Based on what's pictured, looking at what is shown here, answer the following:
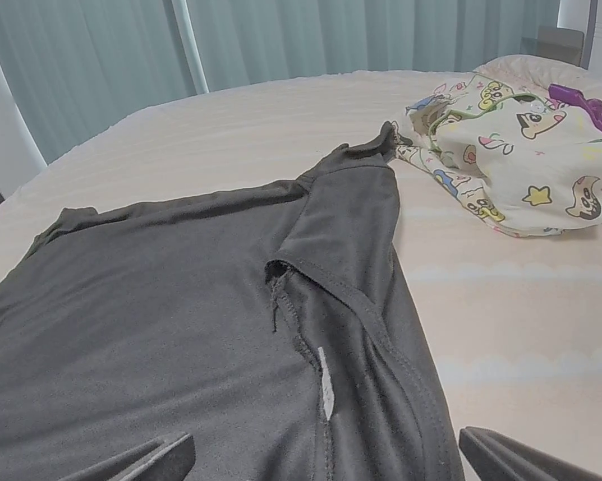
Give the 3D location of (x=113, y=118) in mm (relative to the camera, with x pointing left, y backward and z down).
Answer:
(1193, -1654, -813)

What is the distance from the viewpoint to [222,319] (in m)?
0.188

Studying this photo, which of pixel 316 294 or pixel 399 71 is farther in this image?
pixel 399 71

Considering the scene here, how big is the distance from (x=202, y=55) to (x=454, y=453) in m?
1.777

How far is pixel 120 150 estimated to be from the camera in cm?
67.5

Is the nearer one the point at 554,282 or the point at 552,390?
the point at 552,390

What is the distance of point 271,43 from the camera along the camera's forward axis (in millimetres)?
1320

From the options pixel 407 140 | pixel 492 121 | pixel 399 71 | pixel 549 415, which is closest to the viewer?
pixel 549 415

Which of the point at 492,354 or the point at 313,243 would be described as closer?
the point at 492,354

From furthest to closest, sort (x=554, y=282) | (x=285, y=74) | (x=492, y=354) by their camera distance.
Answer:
(x=285, y=74)
(x=554, y=282)
(x=492, y=354)

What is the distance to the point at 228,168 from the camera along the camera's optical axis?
406mm

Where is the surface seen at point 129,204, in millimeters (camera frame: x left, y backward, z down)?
(239, -379, -57)

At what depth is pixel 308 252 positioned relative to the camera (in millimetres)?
220

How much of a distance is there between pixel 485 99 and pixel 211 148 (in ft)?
1.374

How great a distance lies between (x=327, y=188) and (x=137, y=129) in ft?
2.788

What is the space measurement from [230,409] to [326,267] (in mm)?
115

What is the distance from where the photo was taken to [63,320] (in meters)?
0.212

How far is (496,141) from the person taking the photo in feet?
0.698

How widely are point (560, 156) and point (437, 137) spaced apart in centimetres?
13.4

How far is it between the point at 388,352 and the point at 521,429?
3.25 inches

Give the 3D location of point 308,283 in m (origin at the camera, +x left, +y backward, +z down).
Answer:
(-0.005, -0.197, 0.029)

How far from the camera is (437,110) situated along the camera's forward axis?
1.047 feet

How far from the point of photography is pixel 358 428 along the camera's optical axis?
0.119m
